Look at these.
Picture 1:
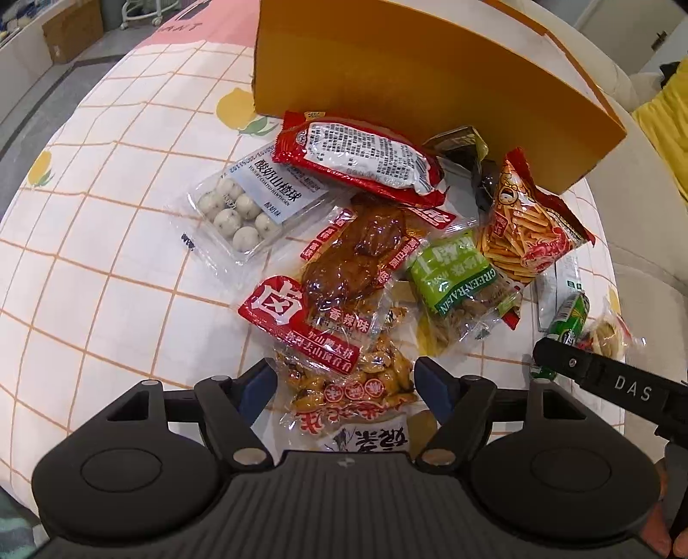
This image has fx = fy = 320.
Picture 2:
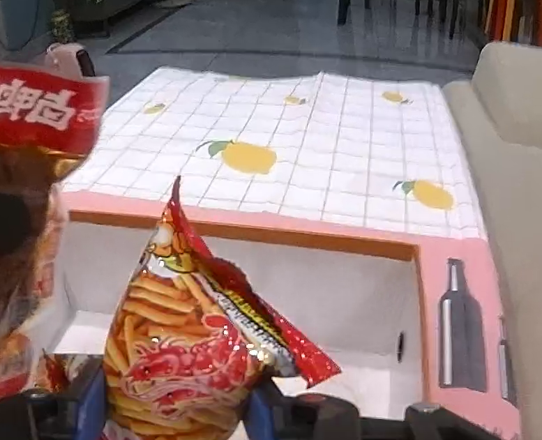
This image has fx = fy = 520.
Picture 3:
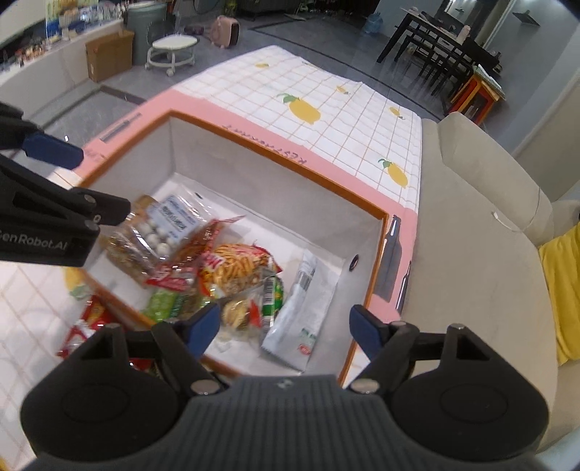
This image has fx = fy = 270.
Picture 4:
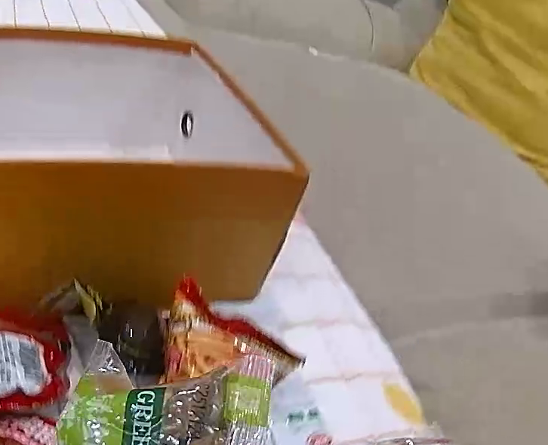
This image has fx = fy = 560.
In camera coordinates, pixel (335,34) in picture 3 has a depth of 256.1 centimetres.
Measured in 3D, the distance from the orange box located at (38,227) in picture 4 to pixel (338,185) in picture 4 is 40.3 centimetres.
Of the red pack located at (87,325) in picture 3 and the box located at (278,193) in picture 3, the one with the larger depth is the box.
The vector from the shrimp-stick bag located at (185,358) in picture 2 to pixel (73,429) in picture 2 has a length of 3.4 centimetres.
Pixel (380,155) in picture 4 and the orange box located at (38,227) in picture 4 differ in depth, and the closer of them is the orange box located at (38,227) in picture 4.
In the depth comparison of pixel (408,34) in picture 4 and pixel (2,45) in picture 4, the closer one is pixel (2,45) in picture 4.
